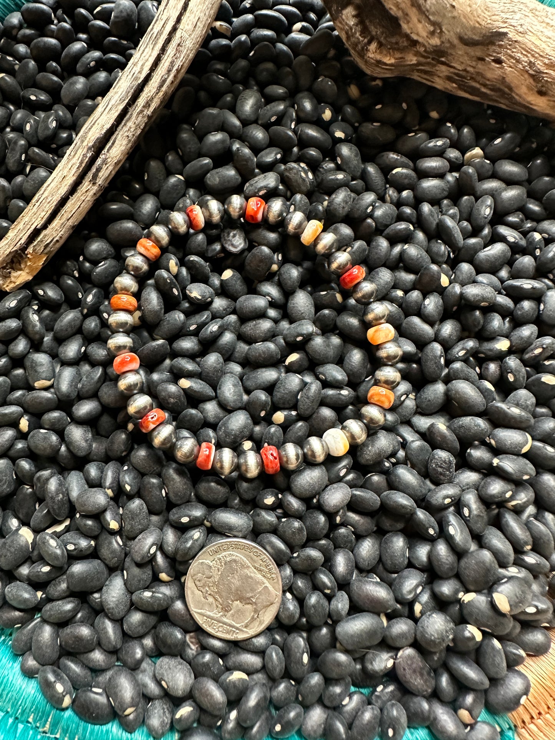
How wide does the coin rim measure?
approx. 2 cm
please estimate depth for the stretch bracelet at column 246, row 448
approx. 12 cm
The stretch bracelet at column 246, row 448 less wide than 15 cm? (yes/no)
yes
